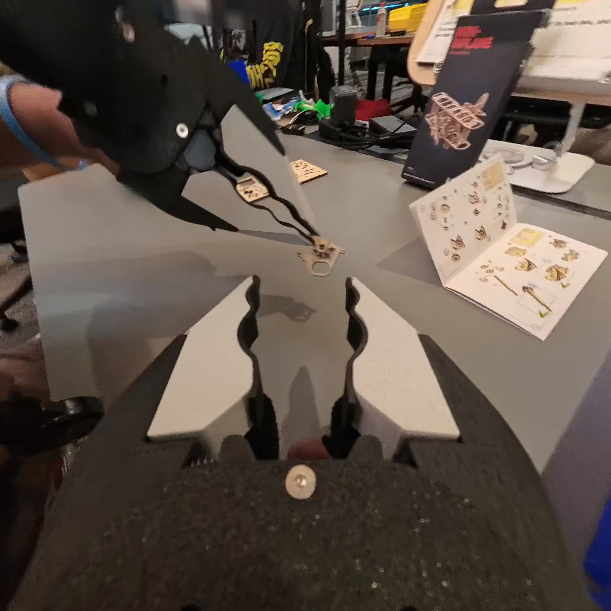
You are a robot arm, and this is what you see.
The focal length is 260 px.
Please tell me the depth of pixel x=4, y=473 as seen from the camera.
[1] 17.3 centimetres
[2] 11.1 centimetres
1

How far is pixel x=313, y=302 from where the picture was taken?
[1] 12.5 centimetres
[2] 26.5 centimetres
2

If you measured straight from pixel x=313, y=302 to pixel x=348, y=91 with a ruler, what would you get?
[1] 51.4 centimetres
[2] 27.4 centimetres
1

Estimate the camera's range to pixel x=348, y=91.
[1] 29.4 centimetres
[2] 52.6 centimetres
2

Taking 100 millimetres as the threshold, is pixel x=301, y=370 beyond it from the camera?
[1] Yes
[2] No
1

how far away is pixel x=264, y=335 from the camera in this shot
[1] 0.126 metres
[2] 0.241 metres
2

